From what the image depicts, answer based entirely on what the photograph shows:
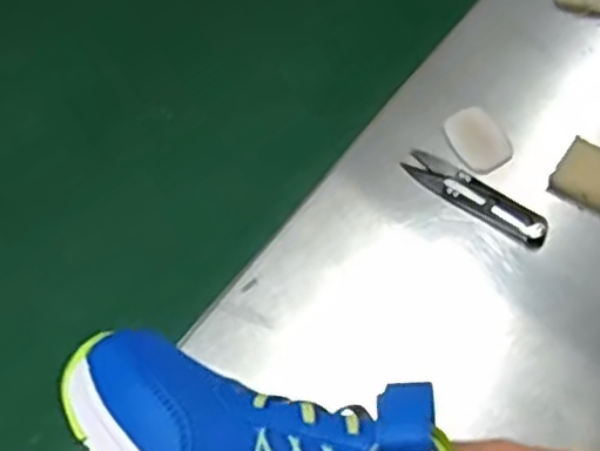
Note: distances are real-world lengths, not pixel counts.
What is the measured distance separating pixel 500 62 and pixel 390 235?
6.40 inches

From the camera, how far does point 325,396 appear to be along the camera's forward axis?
46.6 centimetres

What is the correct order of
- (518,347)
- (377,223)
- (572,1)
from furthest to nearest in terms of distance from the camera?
(572,1) > (377,223) > (518,347)

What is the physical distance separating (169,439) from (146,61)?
392 millimetres

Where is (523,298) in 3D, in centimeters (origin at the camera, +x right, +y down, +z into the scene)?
(13.4, 4.4, 48.3)

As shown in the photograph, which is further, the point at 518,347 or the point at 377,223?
the point at 377,223

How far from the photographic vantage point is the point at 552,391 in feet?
1.479

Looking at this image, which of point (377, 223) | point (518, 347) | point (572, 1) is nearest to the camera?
point (518, 347)

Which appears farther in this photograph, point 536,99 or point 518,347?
point 536,99

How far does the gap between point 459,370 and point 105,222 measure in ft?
0.918

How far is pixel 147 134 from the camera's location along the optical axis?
62.2 cm

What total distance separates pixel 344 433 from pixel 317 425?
1.1 centimetres

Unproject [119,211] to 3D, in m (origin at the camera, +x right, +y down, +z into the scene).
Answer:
(-0.124, -0.009, 0.611)

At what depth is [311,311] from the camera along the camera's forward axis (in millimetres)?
494

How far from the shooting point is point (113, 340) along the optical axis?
1.191 feet

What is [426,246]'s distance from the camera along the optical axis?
1.648 ft

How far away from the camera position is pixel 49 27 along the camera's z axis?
26.01 inches

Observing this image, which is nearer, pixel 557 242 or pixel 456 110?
pixel 557 242

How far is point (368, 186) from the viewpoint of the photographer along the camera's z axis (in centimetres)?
53.0

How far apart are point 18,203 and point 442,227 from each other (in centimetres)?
29.9

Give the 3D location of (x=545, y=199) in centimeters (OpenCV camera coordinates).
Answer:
(15.9, -1.8, 52.1)

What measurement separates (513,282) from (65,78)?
36.4 centimetres

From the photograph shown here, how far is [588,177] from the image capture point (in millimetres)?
507
